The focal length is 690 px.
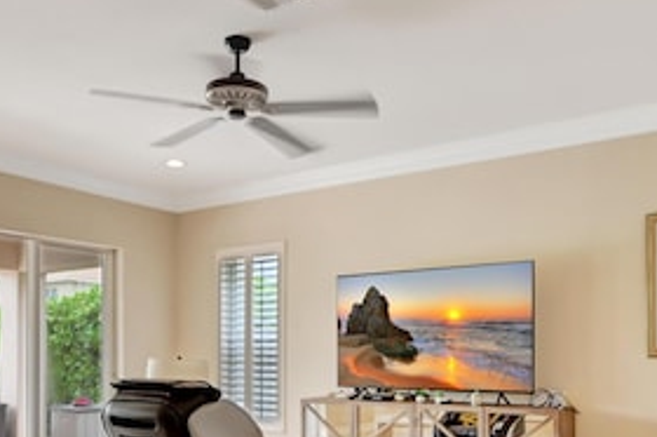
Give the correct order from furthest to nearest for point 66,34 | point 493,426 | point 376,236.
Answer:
point 376,236 → point 493,426 → point 66,34

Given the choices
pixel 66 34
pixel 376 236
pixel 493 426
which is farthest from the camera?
pixel 376 236

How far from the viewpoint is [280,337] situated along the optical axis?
614 centimetres

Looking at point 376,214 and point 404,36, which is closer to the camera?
point 404,36

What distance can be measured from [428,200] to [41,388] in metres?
3.63

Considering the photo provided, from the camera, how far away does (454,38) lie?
3.58 meters

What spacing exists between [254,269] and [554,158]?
288 cm

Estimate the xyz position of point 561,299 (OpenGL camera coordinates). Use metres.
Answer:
(1.61, -0.57, -4.73)

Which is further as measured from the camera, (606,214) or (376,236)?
(376,236)

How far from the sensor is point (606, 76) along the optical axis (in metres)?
4.06

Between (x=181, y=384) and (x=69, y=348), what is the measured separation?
3.25 meters

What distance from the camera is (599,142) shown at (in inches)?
186

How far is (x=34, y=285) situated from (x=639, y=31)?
491 centimetres

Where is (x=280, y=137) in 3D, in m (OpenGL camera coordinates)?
(-0.27, 0.43, -3.92)

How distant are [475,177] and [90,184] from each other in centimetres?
344

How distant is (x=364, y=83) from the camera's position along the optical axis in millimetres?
4130

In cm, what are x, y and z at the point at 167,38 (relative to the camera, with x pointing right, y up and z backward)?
(-80, 87, -353)

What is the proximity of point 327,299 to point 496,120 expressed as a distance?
208 centimetres

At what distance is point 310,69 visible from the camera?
391cm

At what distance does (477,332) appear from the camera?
15.9 feet

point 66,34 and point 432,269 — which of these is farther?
point 432,269

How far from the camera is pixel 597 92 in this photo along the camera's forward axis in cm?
430

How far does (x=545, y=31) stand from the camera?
3.51 metres
